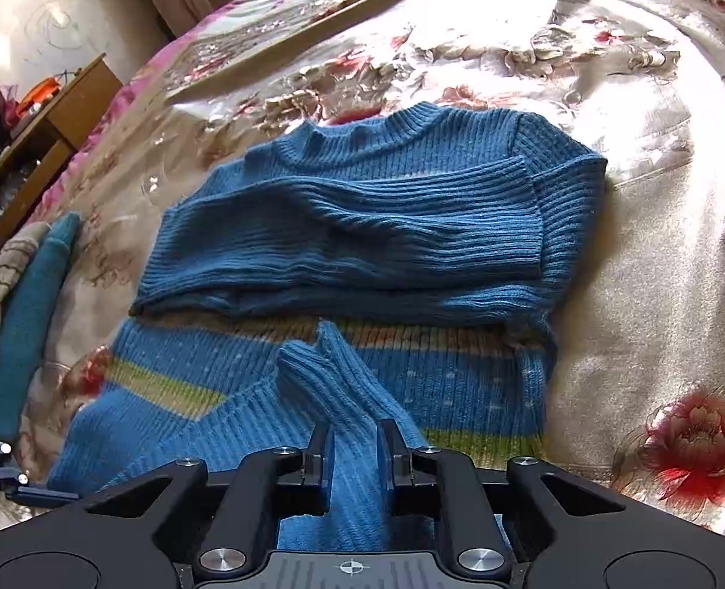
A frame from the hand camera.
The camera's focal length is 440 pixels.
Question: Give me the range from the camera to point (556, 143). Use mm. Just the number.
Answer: 244

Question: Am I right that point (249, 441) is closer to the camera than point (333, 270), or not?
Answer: Yes.

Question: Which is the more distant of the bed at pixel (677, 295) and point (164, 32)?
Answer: point (164, 32)

